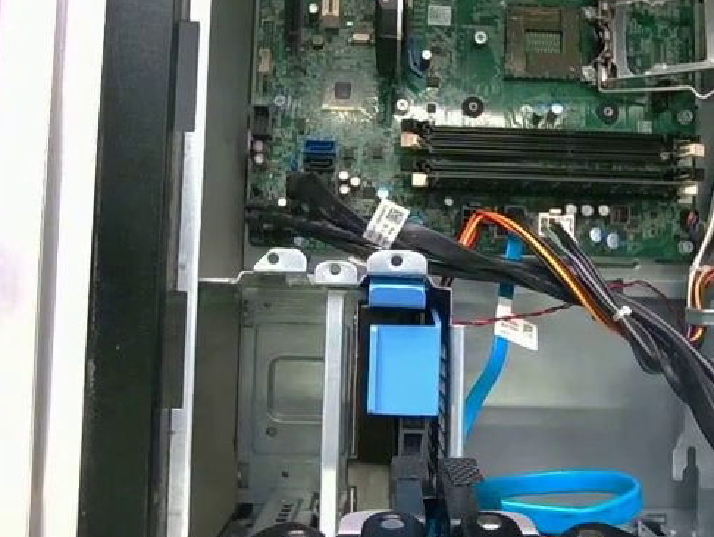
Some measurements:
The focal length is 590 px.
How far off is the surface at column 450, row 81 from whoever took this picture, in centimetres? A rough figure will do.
Approx. 32 centimetres.

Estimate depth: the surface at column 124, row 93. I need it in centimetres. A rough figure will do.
Approx. 16 centimetres.

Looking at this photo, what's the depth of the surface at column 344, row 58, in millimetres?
Approx. 318 millimetres.

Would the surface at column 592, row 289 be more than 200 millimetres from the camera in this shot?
Yep.

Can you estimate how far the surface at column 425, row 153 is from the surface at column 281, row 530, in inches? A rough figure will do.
Approx. 9 inches.

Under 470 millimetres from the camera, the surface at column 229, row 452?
Yep.

